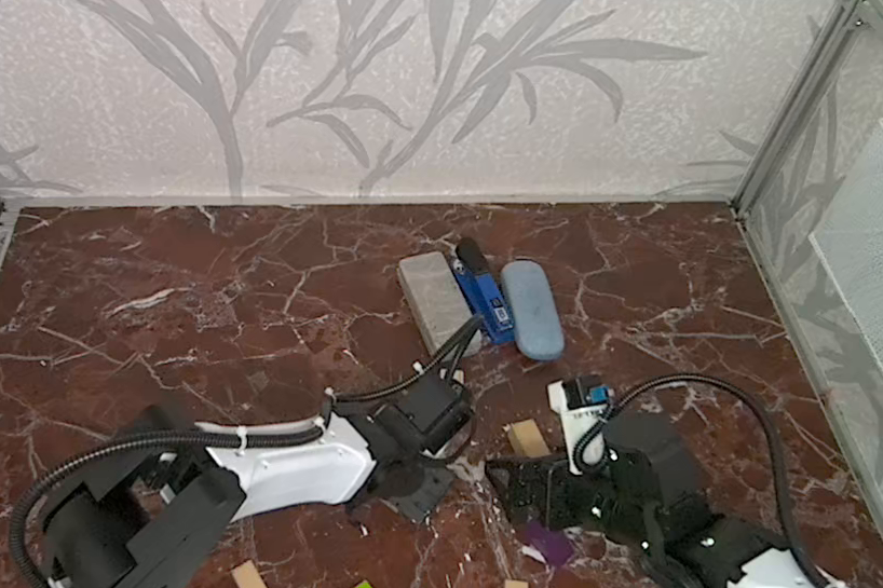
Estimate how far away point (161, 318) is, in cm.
110.3
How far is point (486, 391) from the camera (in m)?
1.030
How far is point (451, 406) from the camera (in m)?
0.748
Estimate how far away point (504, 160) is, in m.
1.234
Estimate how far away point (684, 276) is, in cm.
115.5
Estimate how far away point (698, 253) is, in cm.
118.6
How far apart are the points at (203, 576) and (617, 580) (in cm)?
45.6
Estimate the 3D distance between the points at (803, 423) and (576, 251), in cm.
37.0
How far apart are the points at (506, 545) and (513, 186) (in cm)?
58.9
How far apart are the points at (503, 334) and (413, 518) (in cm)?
32.2
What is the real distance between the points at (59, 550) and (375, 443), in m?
0.268
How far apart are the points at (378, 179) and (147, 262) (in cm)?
37.9
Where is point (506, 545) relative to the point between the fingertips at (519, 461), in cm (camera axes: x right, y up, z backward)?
-0.8, -10.2, -3.1
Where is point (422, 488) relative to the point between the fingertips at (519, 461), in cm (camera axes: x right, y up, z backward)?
-10.9, -2.3, 2.3
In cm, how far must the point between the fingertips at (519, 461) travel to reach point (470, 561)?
12.8
